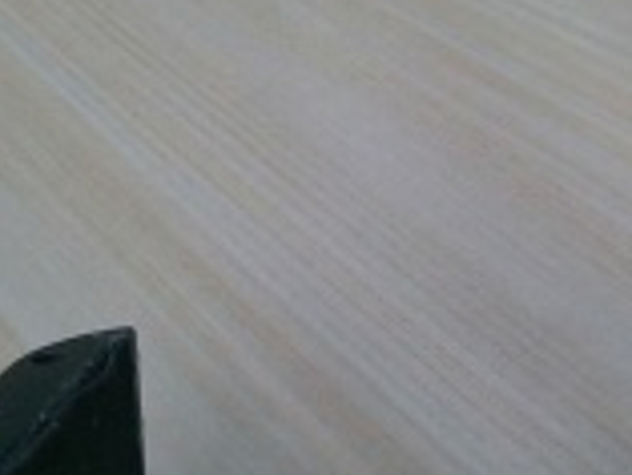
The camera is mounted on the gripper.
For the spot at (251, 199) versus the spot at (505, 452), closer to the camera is the spot at (505, 452).
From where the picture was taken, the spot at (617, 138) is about 152mm away.
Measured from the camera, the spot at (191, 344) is 135mm away.
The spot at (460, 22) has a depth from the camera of 173mm.
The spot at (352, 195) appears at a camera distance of 150mm.
